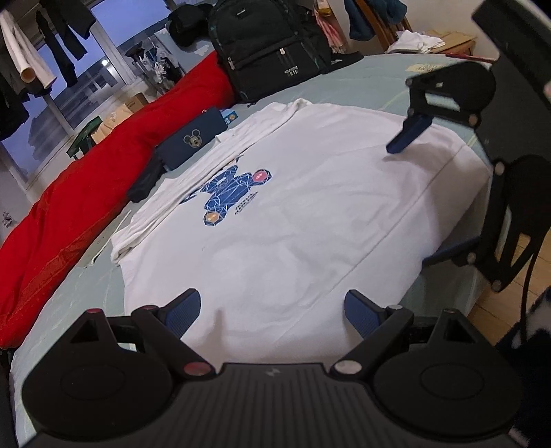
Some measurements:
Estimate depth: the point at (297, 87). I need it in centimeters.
65
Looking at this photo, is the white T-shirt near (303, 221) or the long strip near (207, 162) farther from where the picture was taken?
long strip
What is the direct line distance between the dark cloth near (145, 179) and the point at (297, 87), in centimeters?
49
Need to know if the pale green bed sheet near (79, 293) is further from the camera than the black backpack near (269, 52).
No
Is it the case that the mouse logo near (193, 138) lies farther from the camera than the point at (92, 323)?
Yes
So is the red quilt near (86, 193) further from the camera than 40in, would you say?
No
